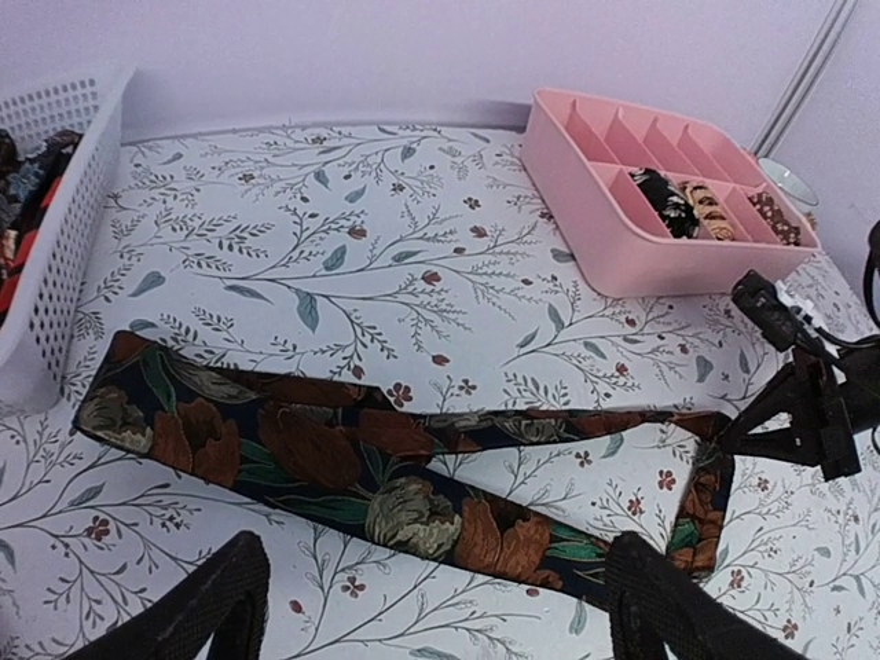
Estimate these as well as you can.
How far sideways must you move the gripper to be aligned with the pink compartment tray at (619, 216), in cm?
About 13.5 cm to the right, I think.
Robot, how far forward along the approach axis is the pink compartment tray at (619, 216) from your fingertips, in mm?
267 mm along the approach axis.
